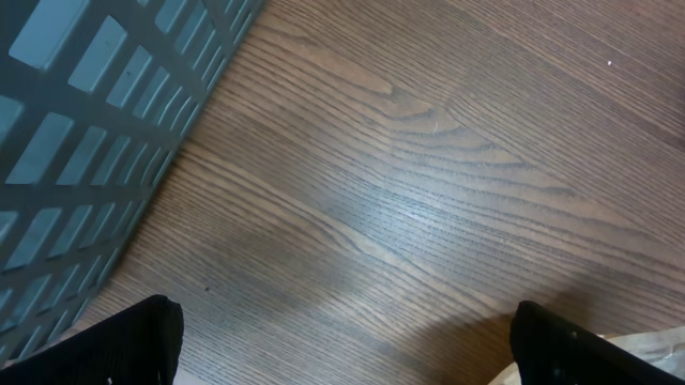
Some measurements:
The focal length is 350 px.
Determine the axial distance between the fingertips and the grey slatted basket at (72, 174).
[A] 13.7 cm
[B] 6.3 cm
[B]
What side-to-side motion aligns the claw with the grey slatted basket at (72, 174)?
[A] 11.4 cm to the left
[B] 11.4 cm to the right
[A]
